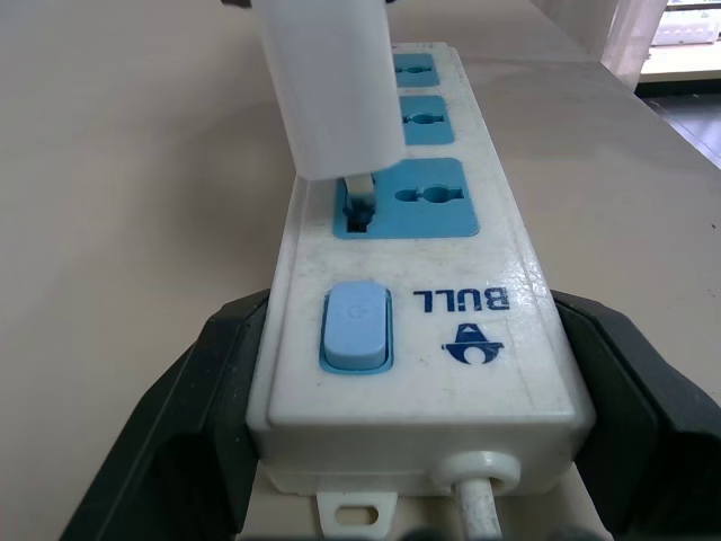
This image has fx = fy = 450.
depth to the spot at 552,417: 7 centimeters
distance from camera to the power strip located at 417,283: 9 centimeters
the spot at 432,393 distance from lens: 7 centimeters
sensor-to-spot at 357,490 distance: 8 centimeters
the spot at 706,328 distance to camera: 12 centimeters
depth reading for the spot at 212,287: 13 centimeters
